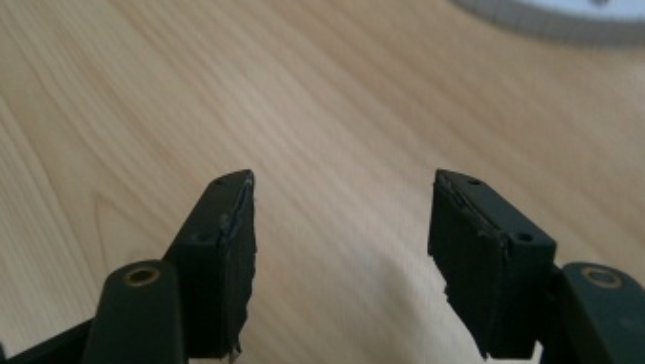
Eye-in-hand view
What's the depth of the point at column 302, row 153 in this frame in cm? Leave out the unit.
16.1
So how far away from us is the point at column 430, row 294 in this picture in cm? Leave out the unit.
13.8
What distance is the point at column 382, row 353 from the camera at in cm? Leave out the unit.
13.2
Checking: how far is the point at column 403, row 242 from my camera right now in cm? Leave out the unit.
14.5
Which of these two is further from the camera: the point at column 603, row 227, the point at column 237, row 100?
point at column 237, row 100
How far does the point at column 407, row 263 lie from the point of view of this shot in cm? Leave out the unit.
14.3
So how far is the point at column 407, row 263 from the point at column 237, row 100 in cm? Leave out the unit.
9.5
